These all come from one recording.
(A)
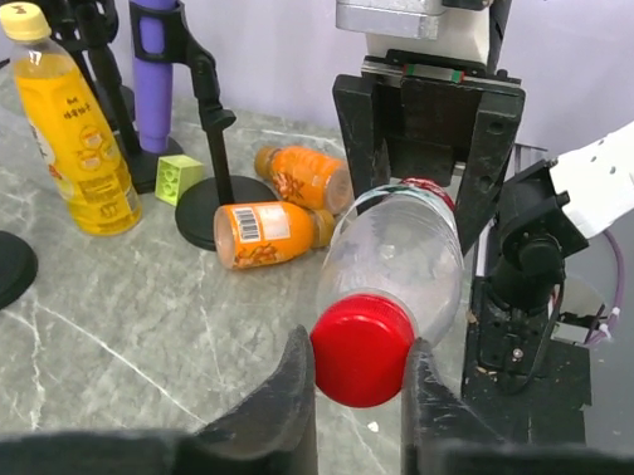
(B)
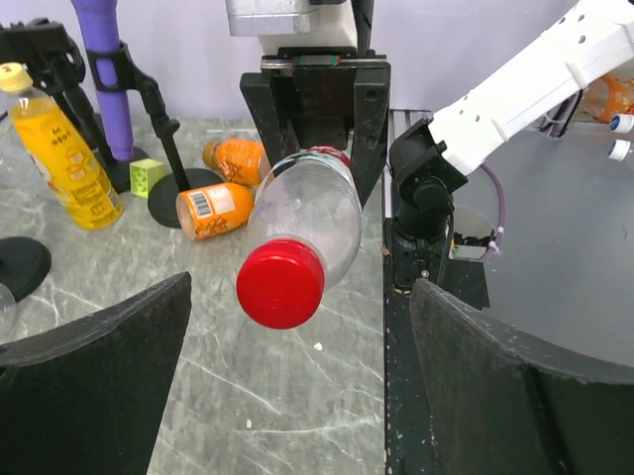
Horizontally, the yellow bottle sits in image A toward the left.
